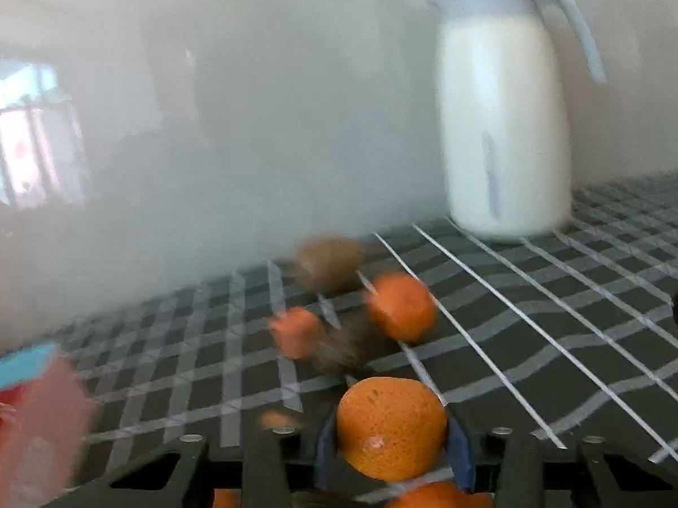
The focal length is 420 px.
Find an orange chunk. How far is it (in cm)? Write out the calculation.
Pixel: (296, 329)
Edge pixels: (288, 309), (310, 357)
Size in the image = sqrt((310 - 288)**2 + (357 - 309)**2) = 53 px
True size ~ 3.7 cm
Distance = focal length * true size / size in the image = 420 * 3.7 / 53 = 29.3 cm
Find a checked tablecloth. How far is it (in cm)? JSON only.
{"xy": [591, 350], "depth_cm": 23.1}
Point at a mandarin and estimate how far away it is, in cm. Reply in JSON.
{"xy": [392, 427], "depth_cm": 12.1}
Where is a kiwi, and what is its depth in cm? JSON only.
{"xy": [328, 263], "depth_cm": 32.9}
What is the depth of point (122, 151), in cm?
36.1
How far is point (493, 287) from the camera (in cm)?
31.1
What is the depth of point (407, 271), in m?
0.366
